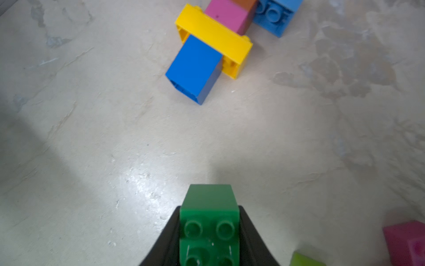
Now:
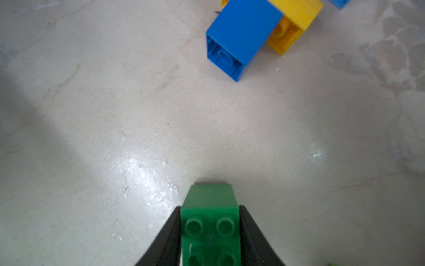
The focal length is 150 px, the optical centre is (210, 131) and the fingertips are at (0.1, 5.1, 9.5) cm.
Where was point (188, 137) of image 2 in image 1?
[165, 153]
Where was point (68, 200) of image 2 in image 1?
[71, 215]
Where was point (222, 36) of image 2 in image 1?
[178, 76]
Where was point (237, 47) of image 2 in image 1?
[190, 83]
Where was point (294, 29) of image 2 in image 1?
[234, 63]
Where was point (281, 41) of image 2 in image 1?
[230, 70]
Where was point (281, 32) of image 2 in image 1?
[228, 64]
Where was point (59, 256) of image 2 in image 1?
[66, 264]
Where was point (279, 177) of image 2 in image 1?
[242, 180]
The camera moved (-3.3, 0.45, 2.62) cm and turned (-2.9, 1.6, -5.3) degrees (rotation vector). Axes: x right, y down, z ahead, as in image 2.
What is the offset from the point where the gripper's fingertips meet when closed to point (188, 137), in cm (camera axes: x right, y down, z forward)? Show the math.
In image 1: (165, 153)
Lens distortion: small
Without the rotation = (165, 153) rotated by (2.9, -1.6, 5.3) degrees = (159, 141)
Parallax in x = 159 - 188 = -29 px
Pixels from centre = 159 - 210 = -51 px
Depth = (focal length * move right - pixels from centre * move ahead) / parallax = (150 * (-3.3) - (-51) * 2.62) / (-29) = (-495 - (-133.62)) / (-29) = -361.38 / (-29) = 12.5 cm
Right of the camera ≈ -1.7 cm
Down from the camera ≈ 0.4 cm
From the fingertips = (right, down, depth) - fingertips = (-1.7, 0.4, 12.5) - (0.1, 5.1, 9.5) = (-1.8, -4.7, 3.0) cm
Between the fingers? no
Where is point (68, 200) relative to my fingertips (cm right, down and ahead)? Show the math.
In image 1: (71, 215)
Lens distortion: small
Without the rotation = (71, 215) rotated by (2.9, -1.6, 5.3) degrees = (60, 194)
Parallax in x = 60 - 68 = -8 px, too small to triangulate
Depth by eye ≈ 12.3 cm
Right of the camera ≈ -11.7 cm
Down from the camera ≈ 5.3 cm
From the fingertips = (right, down, depth) - fingertips = (-11.7, 5.3, 12.3) - (0.1, 5.1, 9.5) = (-11.8, 0.2, 2.8) cm
Between the fingers? no
